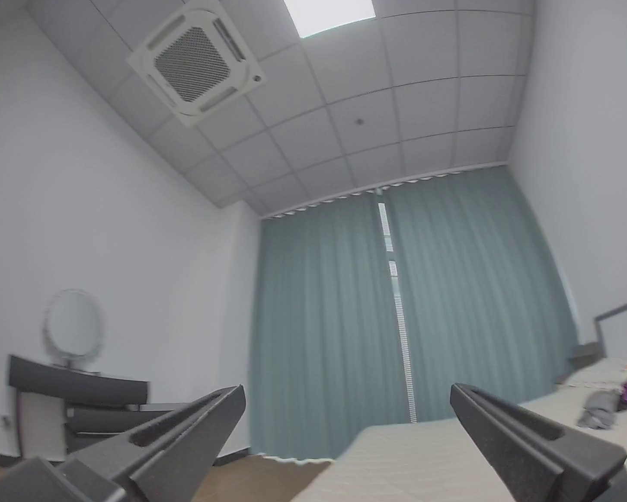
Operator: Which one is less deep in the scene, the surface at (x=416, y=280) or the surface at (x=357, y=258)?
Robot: The surface at (x=416, y=280)
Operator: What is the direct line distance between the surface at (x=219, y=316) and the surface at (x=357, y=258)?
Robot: 1.51 m
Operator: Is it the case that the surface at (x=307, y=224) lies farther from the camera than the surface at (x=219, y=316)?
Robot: Yep
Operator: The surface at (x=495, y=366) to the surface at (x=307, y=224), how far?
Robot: 2.51 m
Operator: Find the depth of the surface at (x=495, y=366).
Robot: 1.29 m
